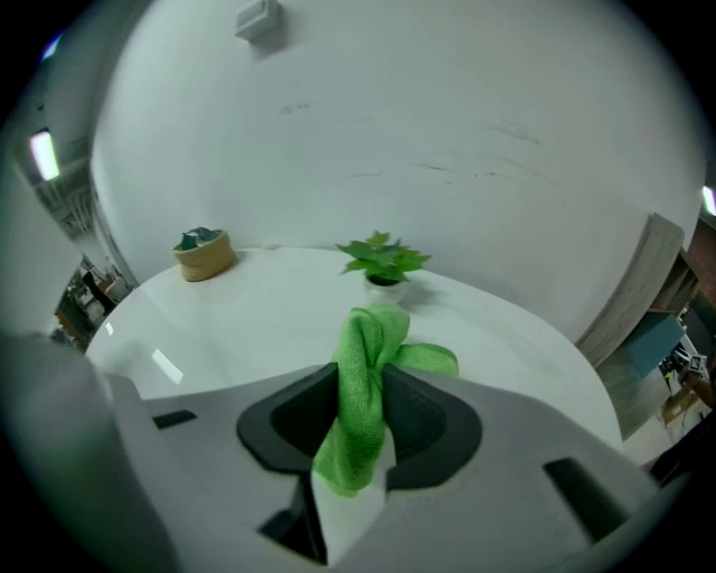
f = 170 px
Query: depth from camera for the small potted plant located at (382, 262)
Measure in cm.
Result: Approximately 19.9 centimeters.
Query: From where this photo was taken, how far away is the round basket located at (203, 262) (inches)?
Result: Approximately 12.6 inches.
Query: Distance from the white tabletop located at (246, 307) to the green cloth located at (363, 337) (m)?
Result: Approximately 0.251 meters.
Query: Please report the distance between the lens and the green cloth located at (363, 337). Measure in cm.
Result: Approximately 11.0 centimeters.
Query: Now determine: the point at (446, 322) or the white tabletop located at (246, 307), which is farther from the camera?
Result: The white tabletop located at (246, 307).
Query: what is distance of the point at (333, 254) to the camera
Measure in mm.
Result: Approximately 388 millimeters.
